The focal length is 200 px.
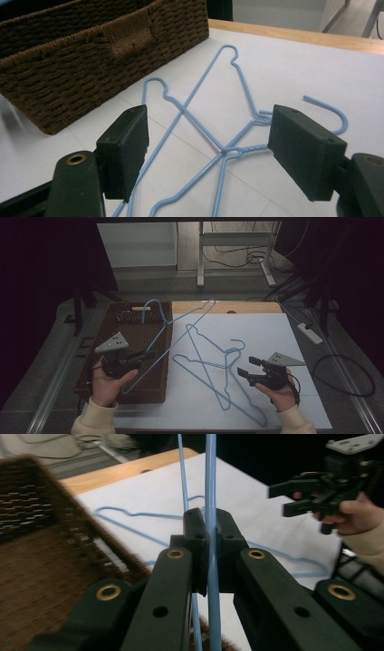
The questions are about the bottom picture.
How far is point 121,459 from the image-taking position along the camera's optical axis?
5.662 ft

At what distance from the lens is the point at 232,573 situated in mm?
90

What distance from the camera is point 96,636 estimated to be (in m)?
0.048

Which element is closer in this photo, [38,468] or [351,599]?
[351,599]

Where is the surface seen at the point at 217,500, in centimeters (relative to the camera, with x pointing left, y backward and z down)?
(-6.7, -50.8, -10.9)

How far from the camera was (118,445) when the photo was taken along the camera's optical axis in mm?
1898

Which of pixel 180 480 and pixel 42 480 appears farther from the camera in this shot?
pixel 180 480

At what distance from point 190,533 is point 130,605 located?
0.143ft

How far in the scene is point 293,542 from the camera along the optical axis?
45.1cm

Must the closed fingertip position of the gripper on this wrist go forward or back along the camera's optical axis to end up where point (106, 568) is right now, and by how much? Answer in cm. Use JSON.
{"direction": "forward", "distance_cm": 15.6}

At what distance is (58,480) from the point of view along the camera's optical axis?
0.855 feet

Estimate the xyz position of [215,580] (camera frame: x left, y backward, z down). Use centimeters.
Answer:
(-1.1, -9.0, 1.8)

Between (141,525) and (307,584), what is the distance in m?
0.344

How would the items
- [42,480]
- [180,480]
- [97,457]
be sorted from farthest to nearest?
1. [97,457]
2. [180,480]
3. [42,480]

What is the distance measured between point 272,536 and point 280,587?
422mm

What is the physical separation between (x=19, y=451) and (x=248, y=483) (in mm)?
1900

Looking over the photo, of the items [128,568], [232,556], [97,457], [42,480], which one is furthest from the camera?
[97,457]

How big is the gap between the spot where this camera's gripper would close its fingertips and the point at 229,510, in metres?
0.398

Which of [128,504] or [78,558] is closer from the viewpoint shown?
[78,558]

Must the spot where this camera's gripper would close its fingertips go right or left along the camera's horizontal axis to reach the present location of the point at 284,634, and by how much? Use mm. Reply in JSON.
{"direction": "right", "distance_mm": 19}

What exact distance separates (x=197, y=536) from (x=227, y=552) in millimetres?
15

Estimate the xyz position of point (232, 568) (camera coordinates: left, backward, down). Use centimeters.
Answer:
(-1.8, -8.9, 1.2)

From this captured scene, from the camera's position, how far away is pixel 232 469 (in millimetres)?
644

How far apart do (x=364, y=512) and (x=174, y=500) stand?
362mm

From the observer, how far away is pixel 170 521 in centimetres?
42.0

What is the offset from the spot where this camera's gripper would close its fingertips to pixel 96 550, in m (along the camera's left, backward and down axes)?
(0.136, -0.161, 0.015)

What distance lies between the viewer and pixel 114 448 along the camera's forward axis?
1838mm
